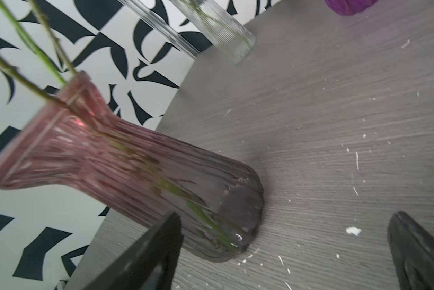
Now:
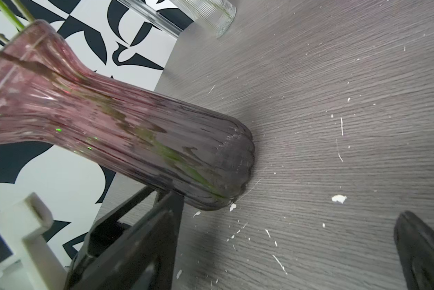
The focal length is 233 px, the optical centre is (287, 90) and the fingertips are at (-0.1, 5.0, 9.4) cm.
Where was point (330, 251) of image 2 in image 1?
[343, 282]
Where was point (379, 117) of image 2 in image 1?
[393, 155]
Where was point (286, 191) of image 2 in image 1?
[301, 219]
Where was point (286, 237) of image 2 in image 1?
[300, 265]
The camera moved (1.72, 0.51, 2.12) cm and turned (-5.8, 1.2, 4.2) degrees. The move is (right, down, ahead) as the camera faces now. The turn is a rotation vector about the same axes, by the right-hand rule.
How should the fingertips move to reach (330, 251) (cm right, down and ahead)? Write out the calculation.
In image 1: (343, 282)
Lens distortion: small
Without the rotation = (343, 282) rotated by (5.8, -1.2, -4.2) degrees = (346, 241)
Parallax in x = 346 − 330 = 16 px
Pixels from centre = 346 − 287 = 59 px
Depth = (focal length × move right − pixels from centre × move ahead) ÷ parallax = (233 × 1.72 − 59 × 2.12) ÷ 16 = (400.76 − 125.08) ÷ 16 = 275.68 ÷ 16 = 17.2 cm
Right of the camera ≈ 3.2 cm
Down from the camera ≈ 11.1 cm
Offset = (right, down, depth) − fingertips = (3.2, 11.1, 17.2) − (-0.1, 5.0, 9.4) = (3.3, 6.1, 7.8) cm
Between the fingers? no
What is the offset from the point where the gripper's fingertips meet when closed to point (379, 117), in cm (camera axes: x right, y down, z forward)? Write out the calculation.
In image 1: (393, 155)
Lens distortion: small
Without the rotation = (393, 155) rotated by (5.8, -1.2, -4.2) degrees = (389, 122)
Parallax in x = 389 − 379 = 10 px
Pixels from centre = 389 − 287 = 102 px
Depth = (focal length × move right − pixels from centre × move ahead) ÷ parallax = (233 × 1.72 − 102 × 2.12) ÷ 10 = (400.76 − 216.24) ÷ 10 = 184.52 ÷ 10 = 18.5 cm
Right of the camera = (x − centre x) × depth ÷ focal length = (379 − 287) × 18.5 ÷ 233 = 7.3 cm
Down from the camera = (y − centre y) × depth ÷ focal length = (117 − 90) × 18.5 ÷ 233 = 2.1 cm
Offset = (right, down, depth) − fingertips = (7.3, 2.1, 18.5) − (-0.1, 5.0, 9.4) = (7.4, -2.9, 9.1) cm
Between the fingers? no
